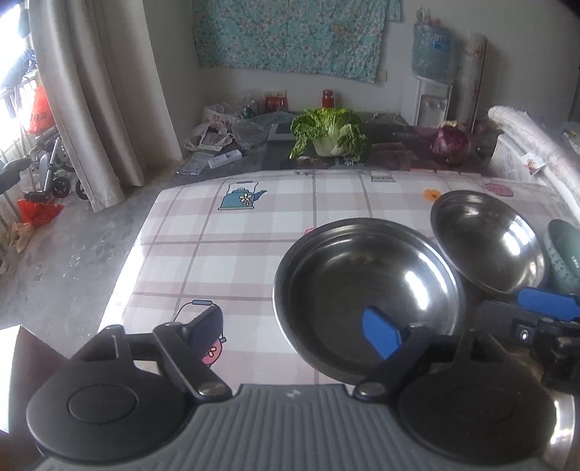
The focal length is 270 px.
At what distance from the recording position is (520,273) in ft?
0.795

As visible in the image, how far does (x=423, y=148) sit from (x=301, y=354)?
587mm

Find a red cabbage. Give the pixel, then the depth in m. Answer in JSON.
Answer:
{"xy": [451, 143], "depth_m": 0.466}

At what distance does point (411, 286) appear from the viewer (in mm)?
244

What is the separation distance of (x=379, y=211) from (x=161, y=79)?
55.89 inches

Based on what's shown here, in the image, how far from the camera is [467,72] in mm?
1283

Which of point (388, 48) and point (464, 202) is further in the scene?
point (388, 48)

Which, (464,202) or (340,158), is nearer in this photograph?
(464,202)

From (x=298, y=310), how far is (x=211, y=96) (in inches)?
77.95

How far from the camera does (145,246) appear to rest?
0.336 m

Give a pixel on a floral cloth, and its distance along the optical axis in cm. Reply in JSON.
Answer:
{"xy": [290, 32], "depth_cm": 136.6}

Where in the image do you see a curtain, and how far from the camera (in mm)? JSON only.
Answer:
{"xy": [101, 101], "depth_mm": 925}

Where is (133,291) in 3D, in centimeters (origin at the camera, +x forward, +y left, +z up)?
(28.7, 19.3, -5.5)

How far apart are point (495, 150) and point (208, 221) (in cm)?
86.1

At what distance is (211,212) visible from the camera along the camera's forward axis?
0.372 metres

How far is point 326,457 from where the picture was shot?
0.130ft

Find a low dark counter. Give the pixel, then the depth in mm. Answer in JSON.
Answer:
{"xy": [384, 152], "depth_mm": 559}

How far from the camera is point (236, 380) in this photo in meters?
0.215

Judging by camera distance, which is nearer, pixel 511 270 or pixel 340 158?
pixel 511 270

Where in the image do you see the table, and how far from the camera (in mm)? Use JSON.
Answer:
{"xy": [253, 232], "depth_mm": 337}

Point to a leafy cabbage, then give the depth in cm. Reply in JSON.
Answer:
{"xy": [330, 133], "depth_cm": 49.5}

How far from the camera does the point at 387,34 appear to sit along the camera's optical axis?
132.9 cm

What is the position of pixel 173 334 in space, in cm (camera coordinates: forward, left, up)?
(8.6, 4.2, -3.1)
